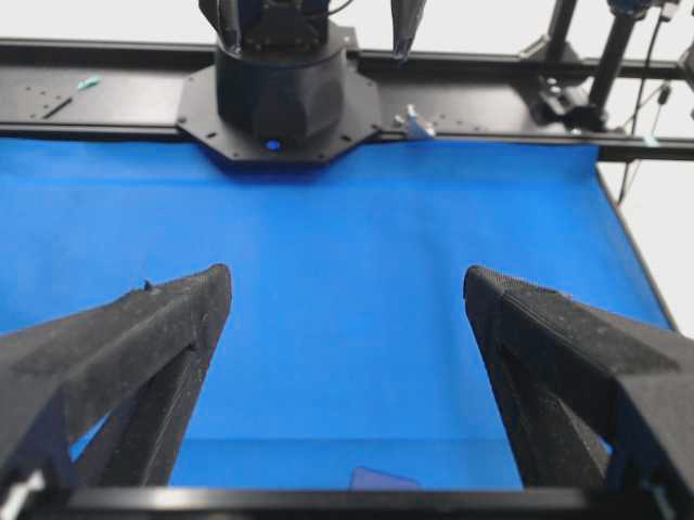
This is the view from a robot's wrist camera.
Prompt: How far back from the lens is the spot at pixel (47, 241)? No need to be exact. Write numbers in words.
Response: Fifty-seven centimetres

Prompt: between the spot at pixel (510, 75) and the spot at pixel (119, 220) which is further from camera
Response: The spot at pixel (510, 75)

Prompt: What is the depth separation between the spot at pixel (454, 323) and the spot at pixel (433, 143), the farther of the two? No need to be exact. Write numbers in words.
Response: Twelve centimetres

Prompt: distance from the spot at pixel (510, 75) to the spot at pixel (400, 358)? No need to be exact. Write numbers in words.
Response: Forty-four centimetres

